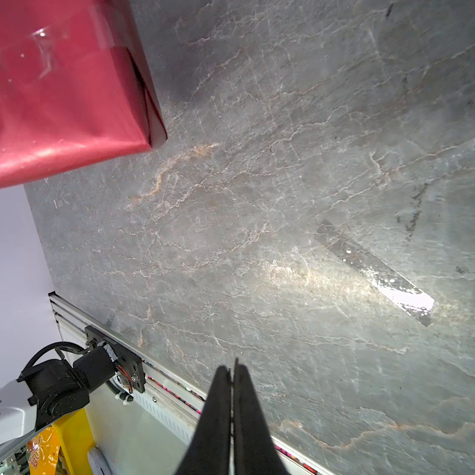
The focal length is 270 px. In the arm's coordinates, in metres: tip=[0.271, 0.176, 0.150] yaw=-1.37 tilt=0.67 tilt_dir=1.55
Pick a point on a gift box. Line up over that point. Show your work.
Gift box: at (48, 103)
Going straight down, the gripper lands at: (341, 248)
Gap right in the image ~ -0.138 m
Gap up in the image ~ 0.092 m
Image right, in the arm's axes = (cos(yaw), sin(yaw)) = (cos(-1.37), sin(-1.37)) = (0.199, -0.980)
Image up, in the arm's axes = (-sin(yaw), cos(yaw)) = (0.980, 0.199)
Move = gap right * image right + gap up * image up = -0.138 * (0.199, -0.980) + 0.092 * (0.980, 0.199) = (0.063, 0.154) m
Goal = tip + move = (0.271, 0.176) + (0.063, 0.154) = (0.334, 0.330) m
Length of the move = sqrt(0.063**2 + 0.154**2) = 0.166 m
Lined up already (within 0.02 m)? 0.166 >= 0.02, so no
